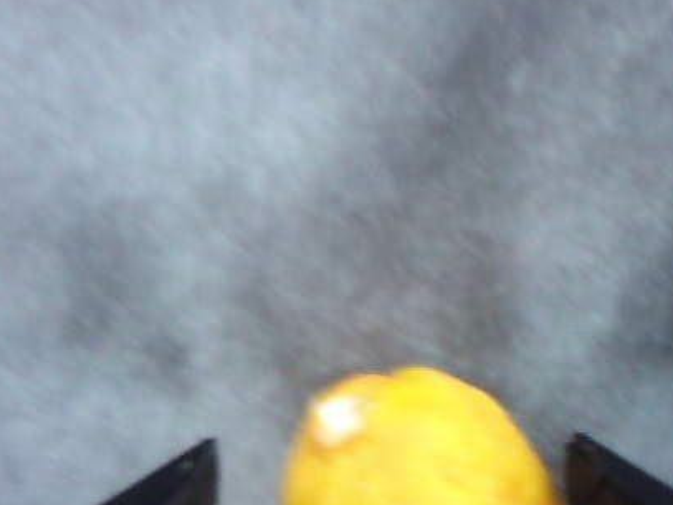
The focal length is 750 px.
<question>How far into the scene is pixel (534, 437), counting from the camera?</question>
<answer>It's 15.5 centimeters away.</answer>
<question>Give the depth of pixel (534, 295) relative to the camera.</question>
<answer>It's roughly 15.0 centimeters from the lens.</answer>
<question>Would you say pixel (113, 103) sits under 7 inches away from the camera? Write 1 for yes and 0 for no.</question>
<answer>1</answer>
